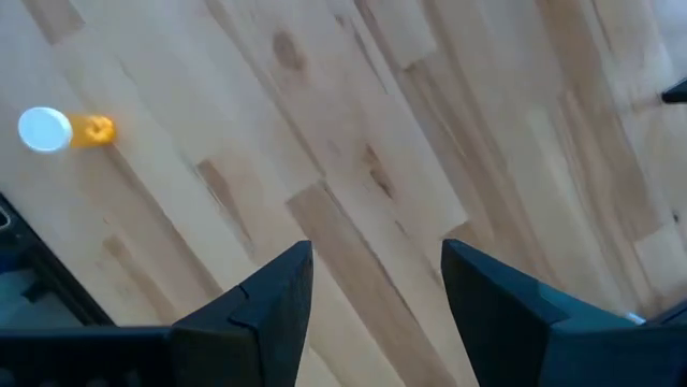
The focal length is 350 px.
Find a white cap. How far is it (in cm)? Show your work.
Pixel: (44, 123)
Endpoints: (45, 108), (45, 152)
Span in the image = 152 - 108 = 44 px
Real span ≈ 2.7 cm
Distance from the camera = focal length · real span / span in the image = 350 · 2.7 / 44 = 21.5 cm
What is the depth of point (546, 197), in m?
0.320
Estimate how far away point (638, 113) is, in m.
0.313
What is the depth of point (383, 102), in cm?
28.6
